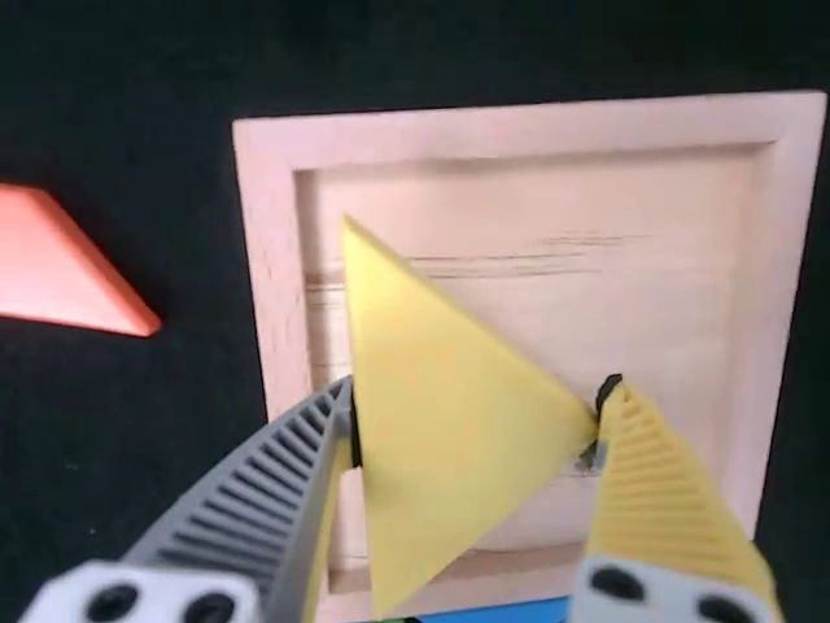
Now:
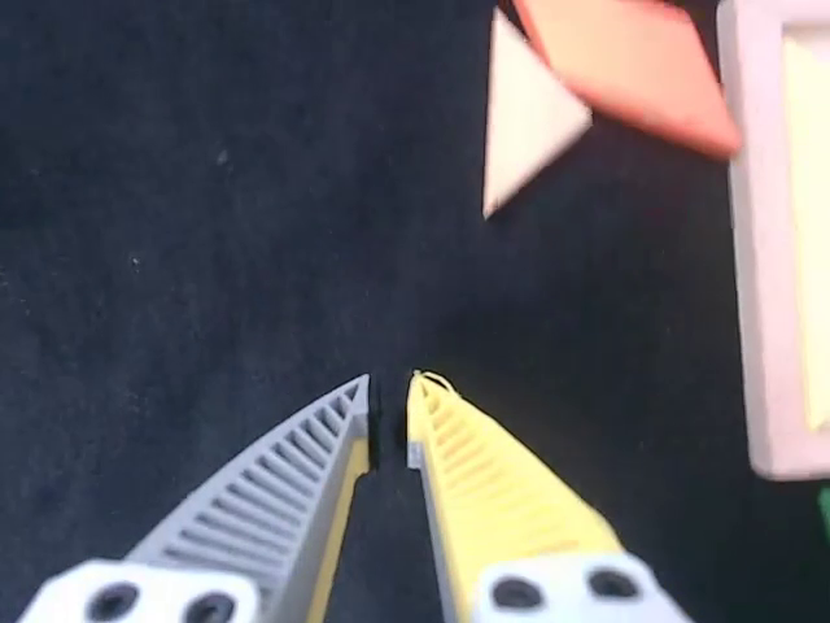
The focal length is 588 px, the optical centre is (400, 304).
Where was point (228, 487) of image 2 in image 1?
on the gripper
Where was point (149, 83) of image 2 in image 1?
out of view
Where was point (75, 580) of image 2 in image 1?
on the gripper
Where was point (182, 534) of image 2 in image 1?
on the gripper
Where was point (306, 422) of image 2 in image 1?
on the gripper
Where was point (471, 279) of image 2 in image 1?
out of view
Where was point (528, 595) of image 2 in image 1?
on the gripper
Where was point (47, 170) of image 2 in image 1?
out of view
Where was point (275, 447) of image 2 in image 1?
on the gripper
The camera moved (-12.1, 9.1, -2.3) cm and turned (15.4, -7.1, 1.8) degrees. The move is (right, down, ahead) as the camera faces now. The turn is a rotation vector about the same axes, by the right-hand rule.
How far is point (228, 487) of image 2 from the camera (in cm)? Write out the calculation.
Match in image 1: it moves with the camera, so can't triangulate
Depth by eye ≈ 9.4 cm
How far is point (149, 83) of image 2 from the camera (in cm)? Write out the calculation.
Match in image 1: out of view, so can't triangulate
Depth by eye ≈ 14.8 cm
